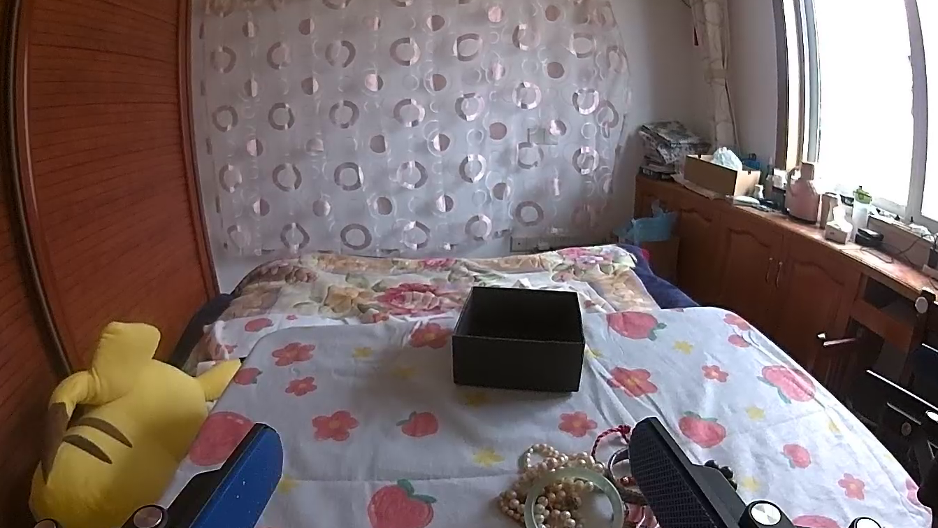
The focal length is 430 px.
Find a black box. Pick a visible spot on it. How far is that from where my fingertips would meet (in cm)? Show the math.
Where the fingertips would meet: at (455, 416), depth ≈ 13.1 cm
Black box: at (521, 350), depth ≈ 39.9 cm
Ahead = object depth - fingertip depth = 39.9 - 13.1 = 26.8 cm
Right of the fingertips ≈ 6.1 cm
Down from the fingertips ≈ 0.9 cm
Distance = sqrt(ahead^2 + right^2 + down^2) = sqrt(26.8^2 + 6.1^2 + 0.9^2) = 27.5 cm
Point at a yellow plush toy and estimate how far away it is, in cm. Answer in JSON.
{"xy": [105, 464], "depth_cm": 39.3}
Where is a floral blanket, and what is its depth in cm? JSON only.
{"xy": [311, 290], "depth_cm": 127.0}
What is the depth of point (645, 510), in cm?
26.6
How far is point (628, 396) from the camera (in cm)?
40.0
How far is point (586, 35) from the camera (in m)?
1.893
